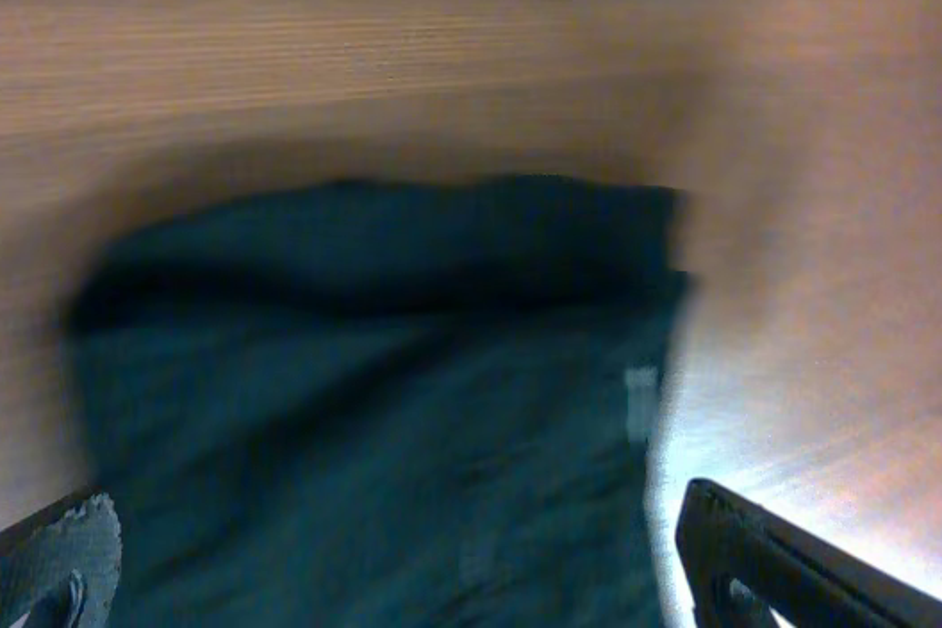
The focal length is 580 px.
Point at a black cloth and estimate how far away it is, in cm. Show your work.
Location: (359, 345)
Edge pixels: (81, 404), (629, 401)
Size in the image = √((629 - 81)² + (404 - 401)²) = 548 px
Physical size ≈ 24.4 cm
Distance from the camera = focal length · physical size / size in the image = 580 · 24.4 / 548 = 25.8 cm
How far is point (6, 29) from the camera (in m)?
0.184
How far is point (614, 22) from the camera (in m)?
0.280
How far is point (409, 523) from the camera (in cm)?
25.8
